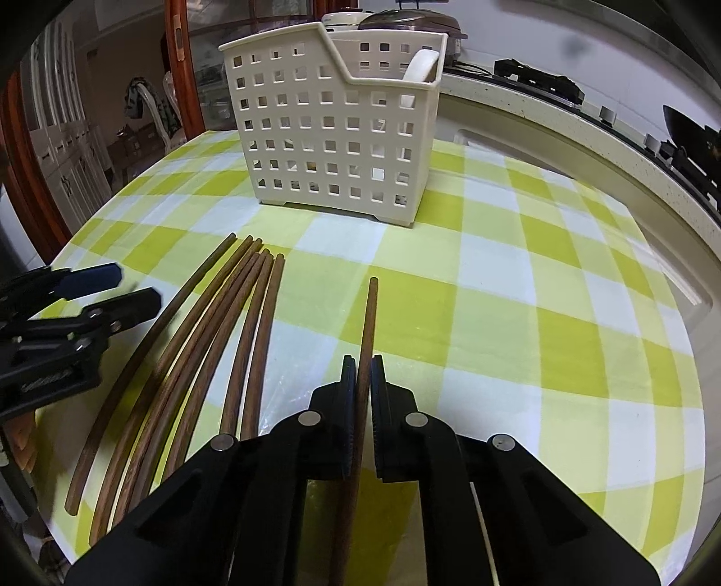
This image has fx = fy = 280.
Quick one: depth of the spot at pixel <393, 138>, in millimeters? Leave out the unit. 151
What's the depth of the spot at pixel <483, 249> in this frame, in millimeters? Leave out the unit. 190
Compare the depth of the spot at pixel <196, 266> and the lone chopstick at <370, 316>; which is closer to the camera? lone chopstick at <370, 316>
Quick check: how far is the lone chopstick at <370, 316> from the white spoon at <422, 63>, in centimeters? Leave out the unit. 18.3
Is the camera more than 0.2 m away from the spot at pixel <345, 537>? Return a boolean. false
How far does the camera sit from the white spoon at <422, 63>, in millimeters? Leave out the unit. 144
